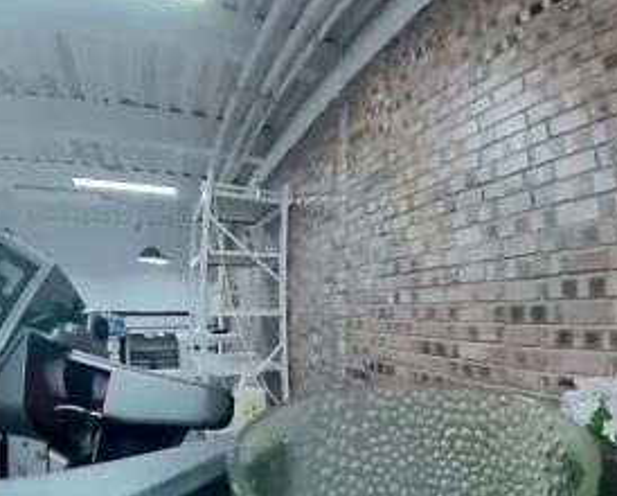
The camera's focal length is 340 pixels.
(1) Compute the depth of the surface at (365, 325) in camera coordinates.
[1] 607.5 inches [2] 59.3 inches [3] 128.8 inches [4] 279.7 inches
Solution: [2]
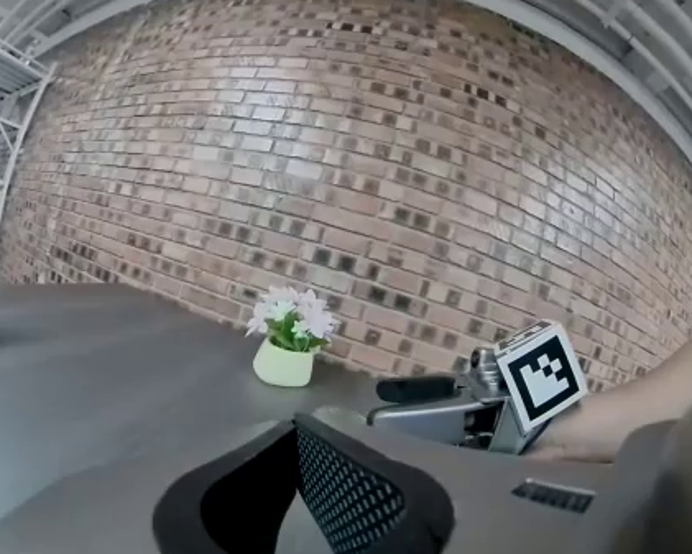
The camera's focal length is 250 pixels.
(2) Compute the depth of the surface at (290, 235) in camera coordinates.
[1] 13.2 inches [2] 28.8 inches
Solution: [2]
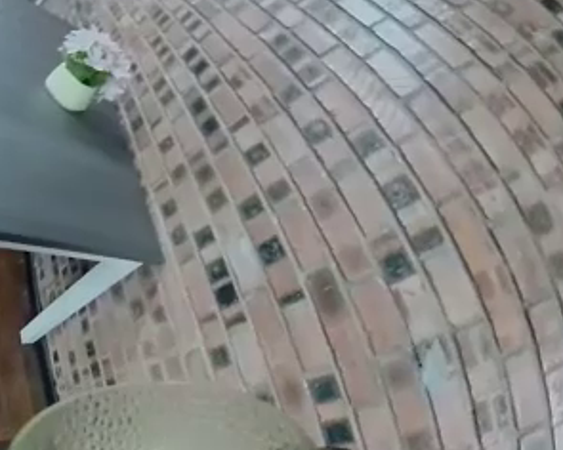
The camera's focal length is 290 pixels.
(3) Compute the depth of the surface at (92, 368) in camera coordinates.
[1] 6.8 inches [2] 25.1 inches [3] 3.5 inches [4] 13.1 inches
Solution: [2]
